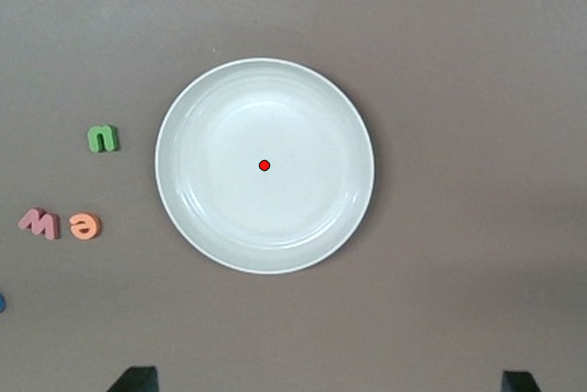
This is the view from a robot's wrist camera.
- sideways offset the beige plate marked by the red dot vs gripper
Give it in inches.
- Roughly 3.5 inches left for the beige plate marked by the red dot.
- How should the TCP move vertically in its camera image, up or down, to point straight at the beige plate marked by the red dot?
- Camera frame says up.
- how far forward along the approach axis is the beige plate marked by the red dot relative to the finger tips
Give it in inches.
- 15.6 inches or so.
